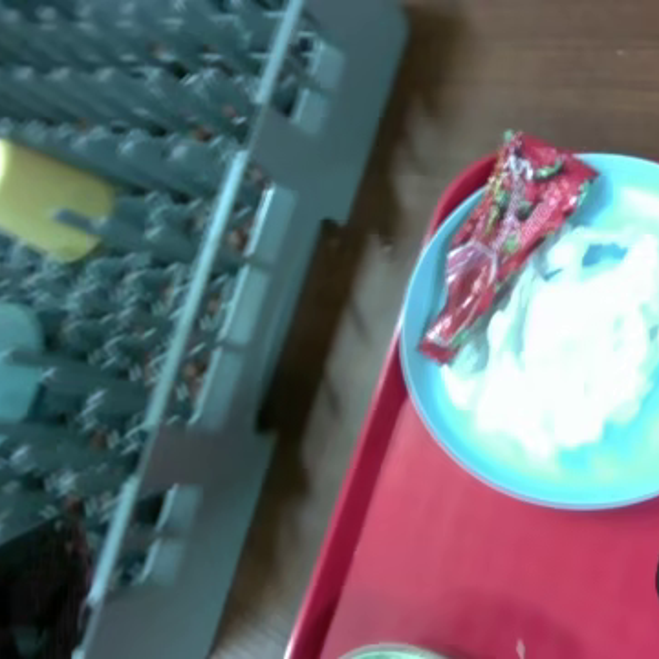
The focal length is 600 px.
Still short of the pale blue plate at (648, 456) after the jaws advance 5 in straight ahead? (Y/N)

Y

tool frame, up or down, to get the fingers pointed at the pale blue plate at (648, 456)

down

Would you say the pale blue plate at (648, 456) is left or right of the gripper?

right

